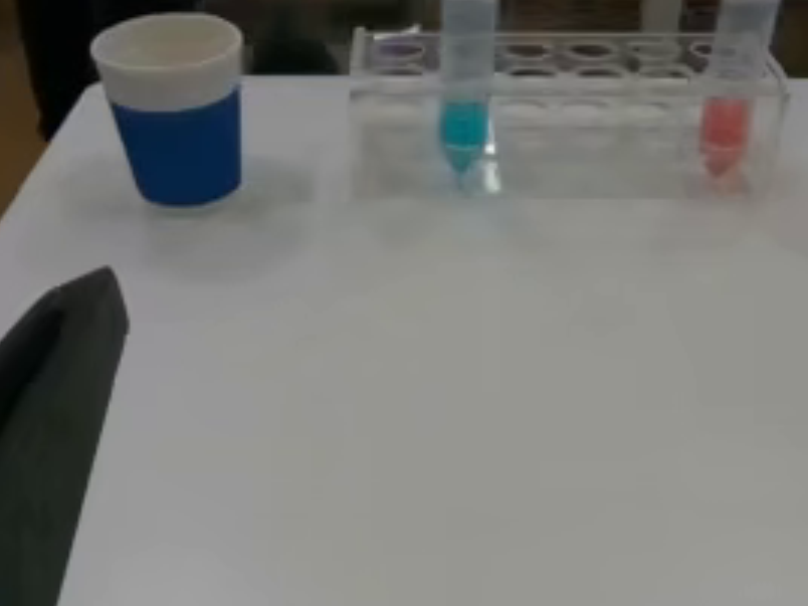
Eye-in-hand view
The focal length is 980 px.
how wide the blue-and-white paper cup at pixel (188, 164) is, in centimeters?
6.5
